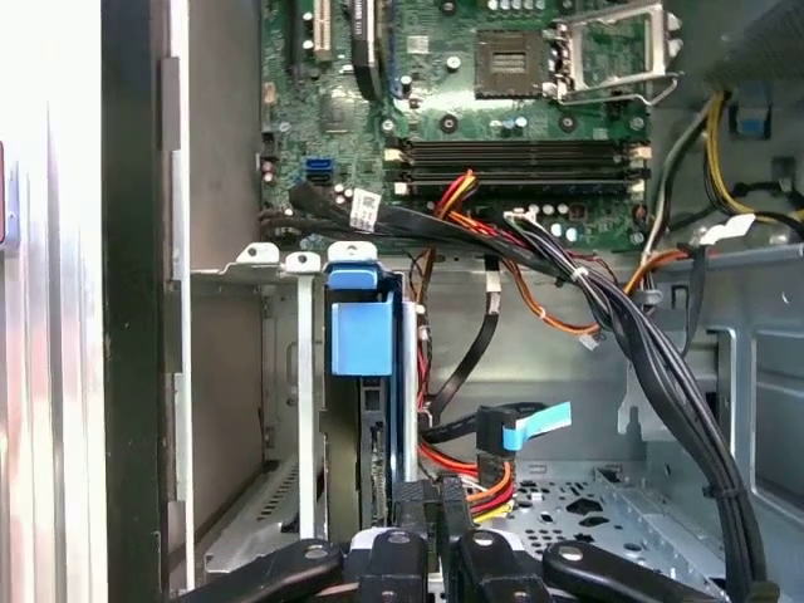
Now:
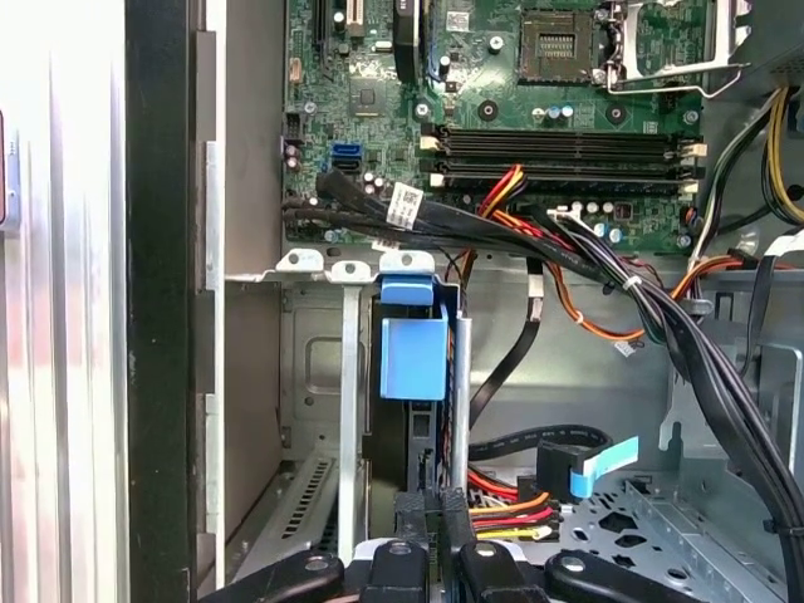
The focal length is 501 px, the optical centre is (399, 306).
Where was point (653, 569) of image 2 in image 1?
[613, 545]
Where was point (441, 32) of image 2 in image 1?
[403, 54]
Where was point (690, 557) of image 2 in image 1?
[646, 532]
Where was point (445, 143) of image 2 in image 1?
[408, 155]
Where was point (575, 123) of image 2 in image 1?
[530, 133]
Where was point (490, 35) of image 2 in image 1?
[448, 56]
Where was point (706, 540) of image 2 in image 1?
[667, 520]
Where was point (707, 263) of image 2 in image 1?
[657, 256]
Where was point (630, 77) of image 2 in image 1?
[577, 88]
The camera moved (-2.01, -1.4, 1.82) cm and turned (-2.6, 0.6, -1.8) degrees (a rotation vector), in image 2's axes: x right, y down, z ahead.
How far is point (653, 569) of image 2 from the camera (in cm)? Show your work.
Match in image 1: (613, 545)
Lens distortion: small
Without the rotation = (613, 545) rotated by (2.6, -0.6, 1.8) degrees = (595, 523)
Disparity in x = 595 − 653 = -58 px
Pixels from centre = 595 − 399 = 196 px
Depth = (focal length × move right − pixels from centre × move ahead) / disparity = (501 × (-2.01) − 196 × 1.82) / (-58) = (-1007.01 − 356.72) / (-58) = -1363.73 / (-58) = 23.5 cm
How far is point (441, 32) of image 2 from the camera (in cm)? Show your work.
Match in image 1: (403, 54)
Lens distortion: small
Without the rotation = (403, 54) rotated by (2.6, -0.6, 1.8) degrees = (406, 25)
Disparity in x = 406 − 441 = -35 px
Pixels from centre = 406 − 399 = 7 px
Depth = (focal length × move right − pixels from centre × move ahead) / disparity = (501 × (-2.01) − 7 × 1.82) / (-35) = (-1007.01 − 12.74) / (-35) = -1019.75 / (-35) = 29.1 cm
